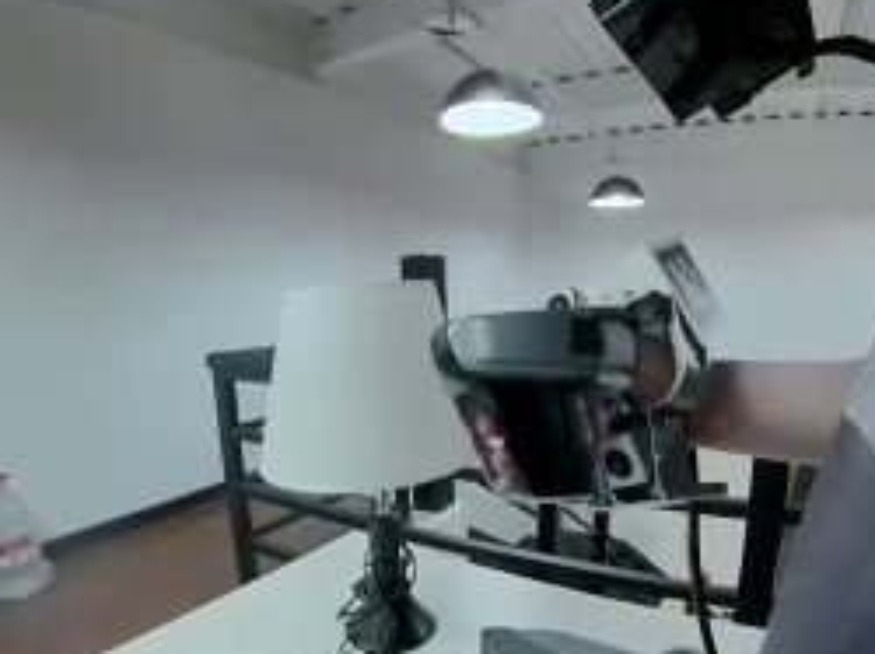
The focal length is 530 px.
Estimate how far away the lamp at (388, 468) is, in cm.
46.4
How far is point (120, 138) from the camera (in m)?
2.25
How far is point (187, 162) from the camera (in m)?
2.58
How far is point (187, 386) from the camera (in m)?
2.70
